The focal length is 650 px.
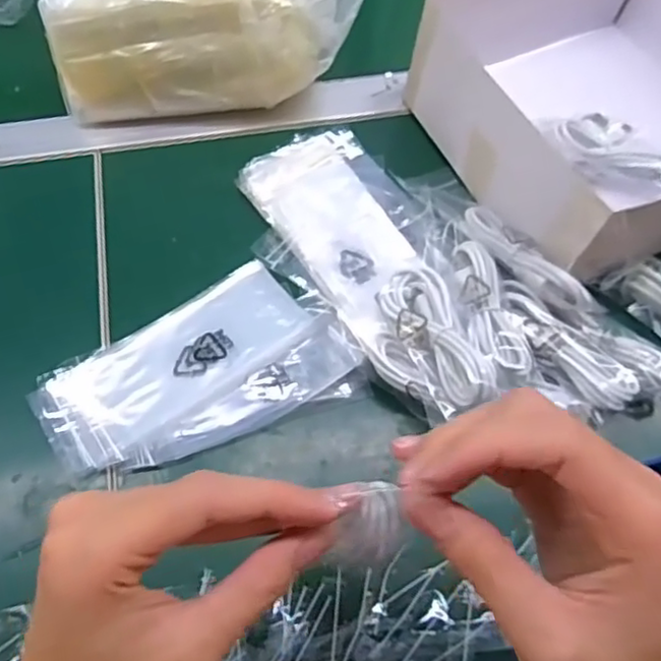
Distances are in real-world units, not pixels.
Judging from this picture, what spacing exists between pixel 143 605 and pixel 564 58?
594mm

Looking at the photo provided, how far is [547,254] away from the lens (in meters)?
0.431

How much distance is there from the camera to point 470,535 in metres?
0.225

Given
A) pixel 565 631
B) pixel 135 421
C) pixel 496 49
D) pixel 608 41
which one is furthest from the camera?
pixel 496 49

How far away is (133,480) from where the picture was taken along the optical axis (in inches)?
14.87

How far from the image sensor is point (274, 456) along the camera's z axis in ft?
1.285

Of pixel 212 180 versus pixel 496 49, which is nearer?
pixel 212 180

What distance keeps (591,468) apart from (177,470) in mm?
248

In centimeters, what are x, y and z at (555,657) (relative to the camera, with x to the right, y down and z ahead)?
(6.8, 10.0, 21.4)

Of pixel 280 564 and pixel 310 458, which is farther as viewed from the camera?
pixel 310 458

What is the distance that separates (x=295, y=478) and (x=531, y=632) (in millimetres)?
190

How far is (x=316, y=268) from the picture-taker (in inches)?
17.15

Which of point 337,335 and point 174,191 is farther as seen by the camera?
point 174,191

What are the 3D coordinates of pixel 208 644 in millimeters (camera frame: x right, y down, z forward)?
(-40, 101, 208)

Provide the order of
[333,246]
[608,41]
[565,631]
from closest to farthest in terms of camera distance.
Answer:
[565,631] < [333,246] < [608,41]

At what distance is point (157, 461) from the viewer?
1.249 feet

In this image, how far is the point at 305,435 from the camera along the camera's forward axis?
15.74 inches

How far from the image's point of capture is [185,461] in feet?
1.263

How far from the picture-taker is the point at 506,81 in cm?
66.2

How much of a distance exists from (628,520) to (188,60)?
0.396 m

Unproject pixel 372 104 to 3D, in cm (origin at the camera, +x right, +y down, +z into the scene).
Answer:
(3.2, -18.1, 52.5)

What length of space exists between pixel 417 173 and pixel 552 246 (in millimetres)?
121

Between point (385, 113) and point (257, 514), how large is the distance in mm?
400
